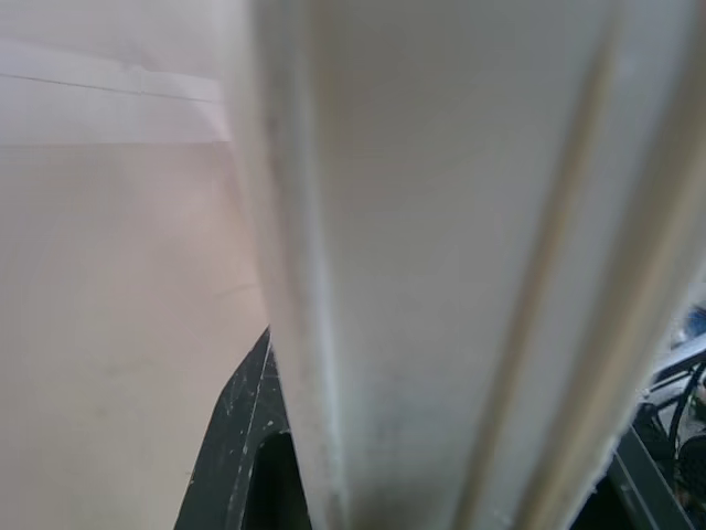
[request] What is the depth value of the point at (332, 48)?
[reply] About 5.0 cm
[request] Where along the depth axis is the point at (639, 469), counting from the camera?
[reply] About 6.4 cm
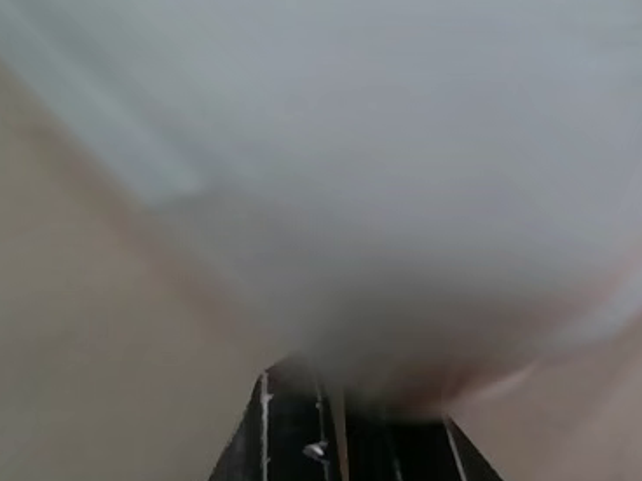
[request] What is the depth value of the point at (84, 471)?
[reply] About 9.0 cm
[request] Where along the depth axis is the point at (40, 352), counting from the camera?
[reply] About 9.7 cm
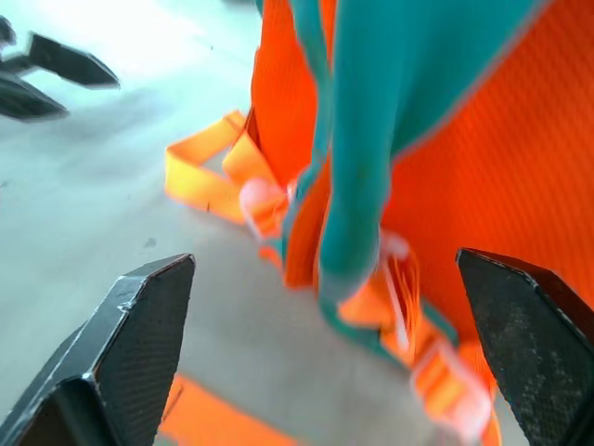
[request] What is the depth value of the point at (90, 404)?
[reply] About 5.8 cm
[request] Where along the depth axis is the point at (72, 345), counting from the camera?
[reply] About 6.2 cm
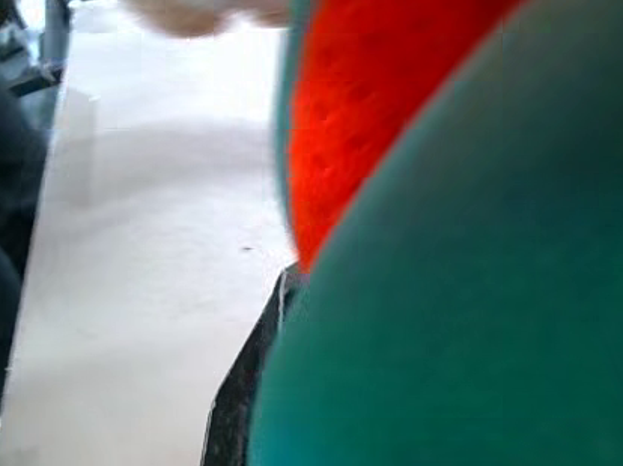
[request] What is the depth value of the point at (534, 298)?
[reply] About 6.2 cm
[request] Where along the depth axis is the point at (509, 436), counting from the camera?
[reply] About 6.4 cm
